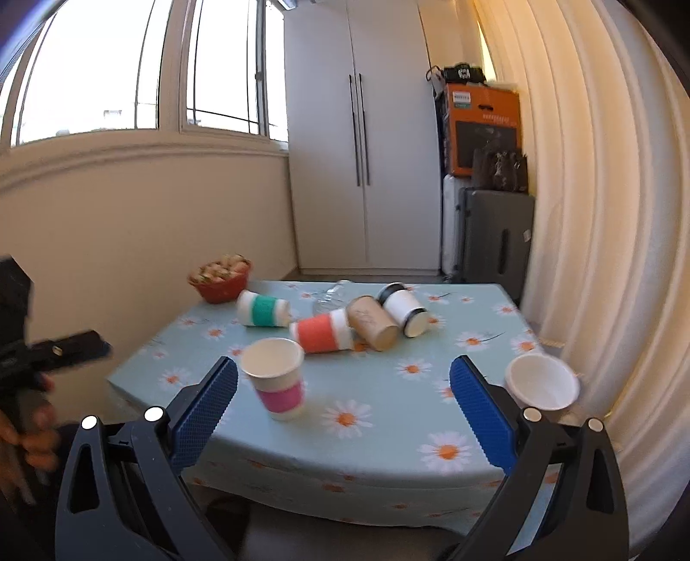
Is the gap between the camera and the plain white cup located at [542, 382] smaller than 400 mm?
[A] Yes
[B] No
A
Say whether the red bowl located at [221, 286] sits closer to the lens than the floral tablecloth located at [388, 436] does.
[A] Yes
[B] No
B
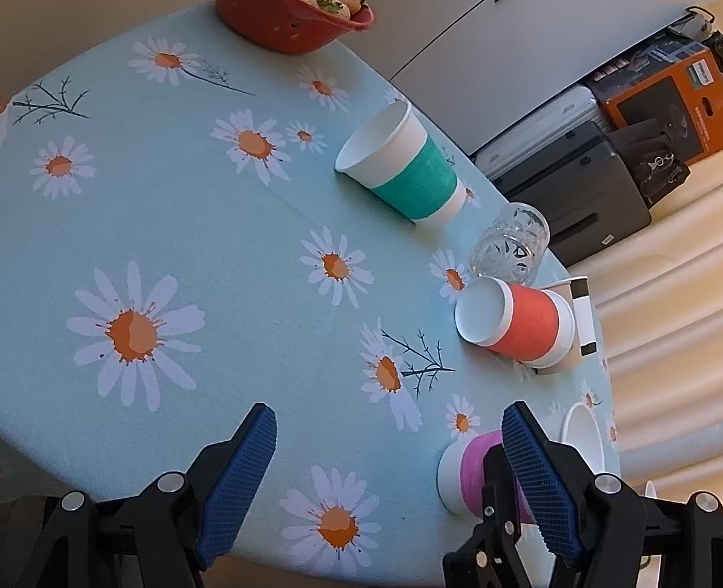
Is the gap between the camera and the green-banded cup located at [399, 168] smaller than 430 mm?
[A] Yes
[B] No
A
Say whether the spot at pixel [480, 143] sits closer to the lens than the orange-banded cup located at [518, 323] does.
[A] No
[B] Yes
A
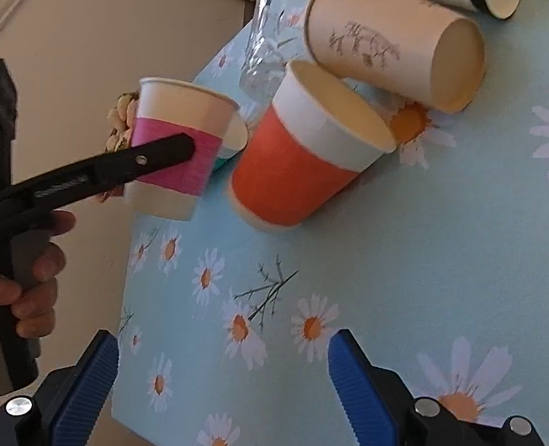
Is the gap between the camera and the orange cup located at [305, 152] smaller than 300 mm?
[A] No
[B] Yes
B
Say whether the spot at pixel [50, 346] sits closer to the lens than the spot at pixel [75, 391] does.
[A] Yes
[B] No
B
